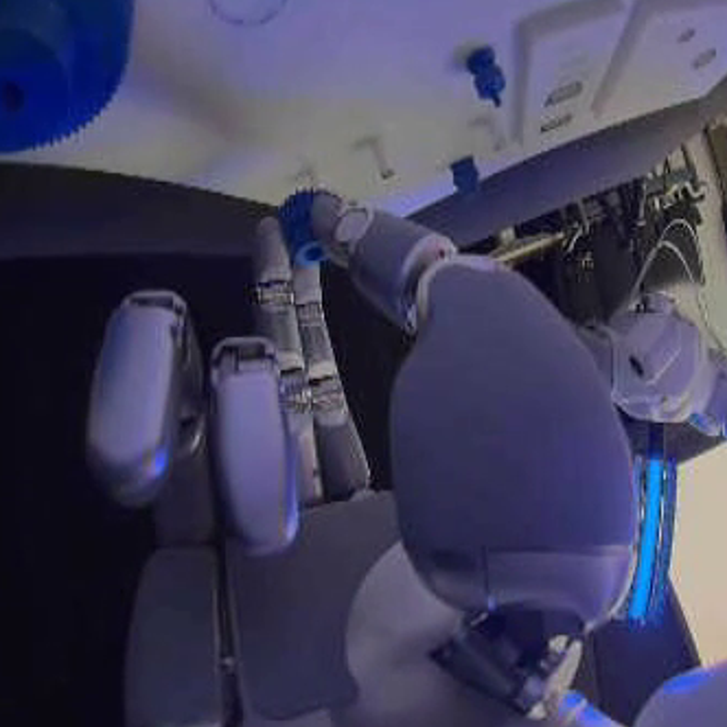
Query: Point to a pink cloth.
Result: Not in this picture
Query: Point to a small blue peg, then give the depth in inches.
Result: (487, 71), 3.8 inches
